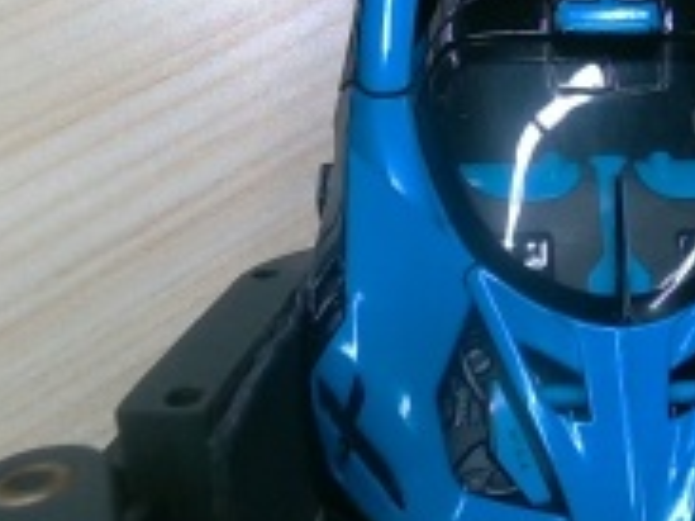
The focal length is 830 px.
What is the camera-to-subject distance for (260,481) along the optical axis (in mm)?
72

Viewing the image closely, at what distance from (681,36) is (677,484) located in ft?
0.14

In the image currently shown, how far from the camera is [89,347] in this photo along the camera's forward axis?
0.402ft

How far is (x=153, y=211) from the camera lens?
132 mm

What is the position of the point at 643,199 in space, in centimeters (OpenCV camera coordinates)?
(2.8, -0.6, 7.5)

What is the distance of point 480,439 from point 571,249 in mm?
19

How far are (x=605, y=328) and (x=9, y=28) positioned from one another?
12.5cm

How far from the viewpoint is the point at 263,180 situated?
131mm

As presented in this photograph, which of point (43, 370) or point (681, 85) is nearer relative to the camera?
point (681, 85)

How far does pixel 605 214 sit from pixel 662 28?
21mm

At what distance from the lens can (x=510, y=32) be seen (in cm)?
8.2

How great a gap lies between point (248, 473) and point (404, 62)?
0.144 feet

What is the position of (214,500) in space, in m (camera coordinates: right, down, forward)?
(-0.010, 0.018, 0.066)

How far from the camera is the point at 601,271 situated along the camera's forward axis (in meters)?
0.07

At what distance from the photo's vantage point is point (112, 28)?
15.3cm

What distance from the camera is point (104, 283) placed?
12.7 centimetres

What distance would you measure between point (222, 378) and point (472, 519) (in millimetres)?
24

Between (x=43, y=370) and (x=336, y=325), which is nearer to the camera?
(x=336, y=325)

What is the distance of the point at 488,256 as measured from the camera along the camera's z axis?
77 mm

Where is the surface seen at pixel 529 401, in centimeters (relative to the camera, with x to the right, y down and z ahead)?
(1.6, 1.2, 7.1)

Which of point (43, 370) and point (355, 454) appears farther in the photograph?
point (43, 370)
